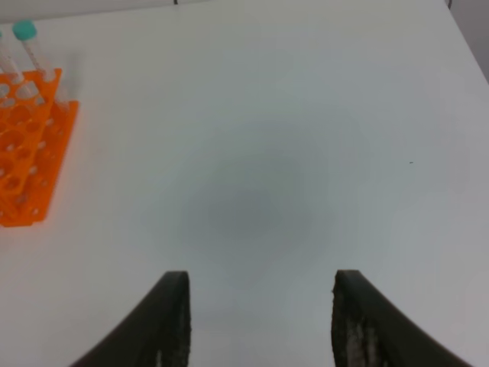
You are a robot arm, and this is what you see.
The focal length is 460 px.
Give the sideways, vertical and forward/back distances from the fingertips to the test tube at column 24, row 30. Use inches.
Answer:
8.0 to the left; 1.4 up; 14.9 forward
